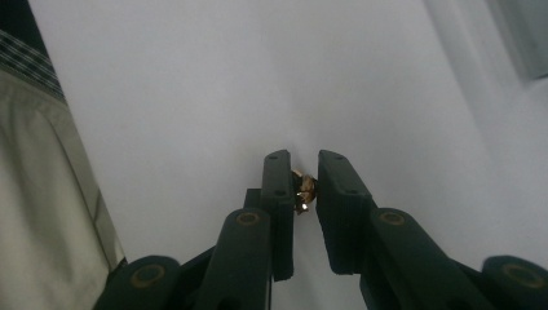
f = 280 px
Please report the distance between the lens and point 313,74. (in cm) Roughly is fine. 12 cm
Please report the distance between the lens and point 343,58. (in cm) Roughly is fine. 12 cm
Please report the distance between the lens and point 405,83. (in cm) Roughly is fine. 12 cm
